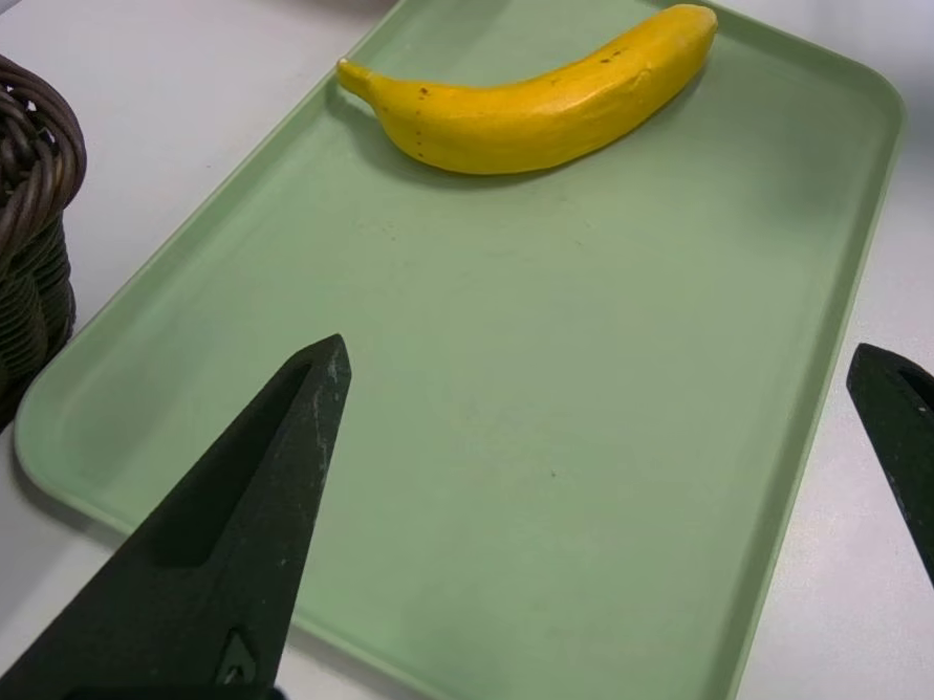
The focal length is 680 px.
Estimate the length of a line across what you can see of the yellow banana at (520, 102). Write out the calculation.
Actual span ≈ 16.5 cm
Opposite edges: (380, 125), (699, 73)
Span in the image = √((699 − 380)² + (125 − 73)²) = 323 px
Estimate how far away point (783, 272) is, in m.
0.317
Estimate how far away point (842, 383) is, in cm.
29.6
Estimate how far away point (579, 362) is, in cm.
28.5
